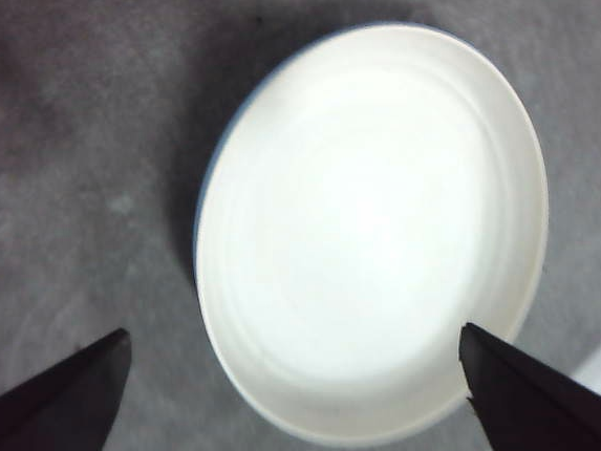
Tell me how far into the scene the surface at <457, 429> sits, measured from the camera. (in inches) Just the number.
13.2
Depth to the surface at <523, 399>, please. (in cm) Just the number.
9.3
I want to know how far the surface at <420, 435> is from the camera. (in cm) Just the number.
32.1
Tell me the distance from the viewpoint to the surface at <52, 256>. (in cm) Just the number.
20.2
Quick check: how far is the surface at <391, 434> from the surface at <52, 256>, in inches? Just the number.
7.6
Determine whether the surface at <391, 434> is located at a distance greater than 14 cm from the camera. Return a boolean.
True
